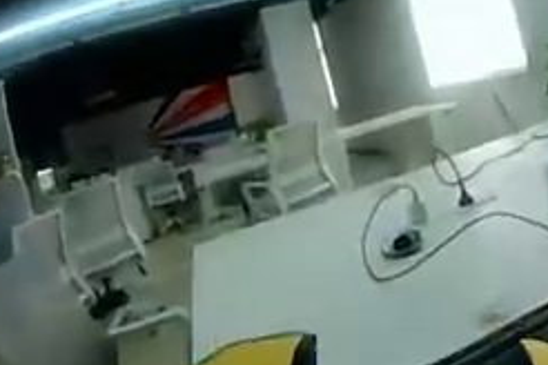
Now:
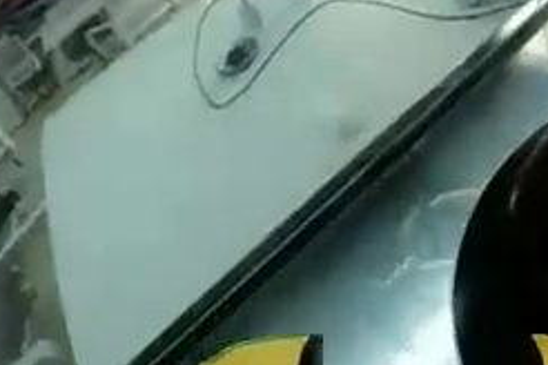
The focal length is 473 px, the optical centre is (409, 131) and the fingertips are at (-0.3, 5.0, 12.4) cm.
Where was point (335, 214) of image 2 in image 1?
out of view
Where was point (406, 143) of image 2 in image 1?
[538, 326]
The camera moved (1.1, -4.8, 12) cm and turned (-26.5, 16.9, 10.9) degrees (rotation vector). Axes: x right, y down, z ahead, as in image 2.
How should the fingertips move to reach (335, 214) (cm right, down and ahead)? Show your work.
In image 1: out of view, so can't triangulate
Estimated depth ≈ 34.0 cm
Right of the camera ≈ -5.4 cm
Down from the camera ≈ 6.1 cm
Offset = (right, down, depth) - fingertips = (-5.4, 6.1, 34.0) - (-0.3, 5.0, 12.4) = (-5.1, 1.1, 21.6) cm
Would closing now pinch that exact spot? no
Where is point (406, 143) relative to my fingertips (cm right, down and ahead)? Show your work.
In image 1: (538, 326)
Lens distortion: too large to triangulate
Estimated depth ≈ 37.2 cm
Right of the camera = (x - centre x) × depth / focal length = (406 - 409) × 37.2 / 473 = -0.2 cm
Down from the camera = (y - centre y) × depth / focal length = (143 - 131) × 37.2 / 473 = 0.9 cm
Offset = (right, down, depth) - fingertips = (-0.2, 0.9, 37.2) - (-0.3, 5.0, 12.4) = (0.1, -4.1, 24.8) cm
Would closing now pinch that exact spot? no
